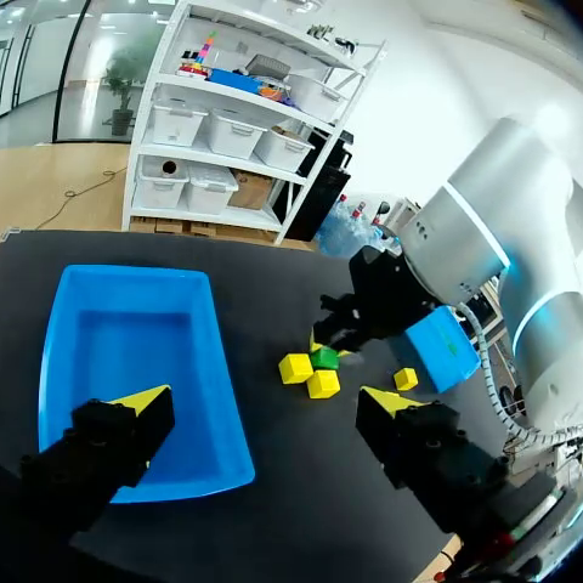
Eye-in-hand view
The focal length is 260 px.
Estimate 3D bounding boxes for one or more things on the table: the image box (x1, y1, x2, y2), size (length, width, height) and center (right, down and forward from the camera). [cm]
- yellow cube: [307, 369, 340, 398], [3.6, 3.0, 3.0], [4.2, 12.7, 32.6] cm
- yellow cube: [278, 353, 313, 384], [3.5, 3.3, 2.8], [0.4, 10.3, 32.5] cm

